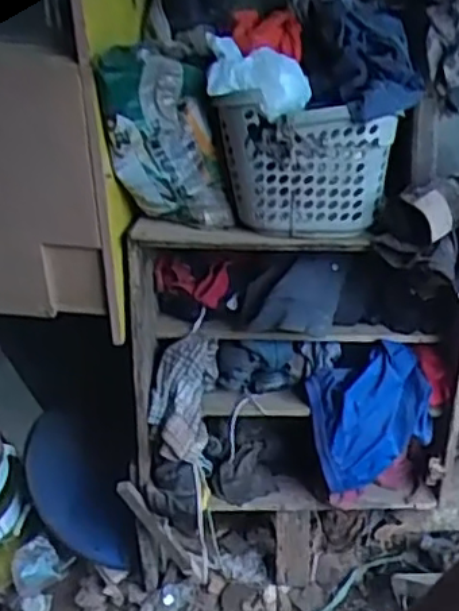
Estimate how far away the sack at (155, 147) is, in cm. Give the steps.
Endpoints: (142, 45), (179, 222)
True span ≈ 30.1 cm
Span in the image = sqrt((179 - 142)^2 + (222 - 45)^2) = 181 px
Focal length ≈ 800 px
Depth = focal length * true span / span in the image = 800 * 30.1 / 181 = 133.0 cm
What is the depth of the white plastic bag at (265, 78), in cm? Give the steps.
Endpoints: (212, 62), (309, 101)
True span ≈ 16.9 cm
Span in the image = sqrt((309 - 212)^2 + (101 - 62)^2) = 105 px
Depth = focal length * true span / span in the image = 800 * 16.9 / 105 = 128.8 cm
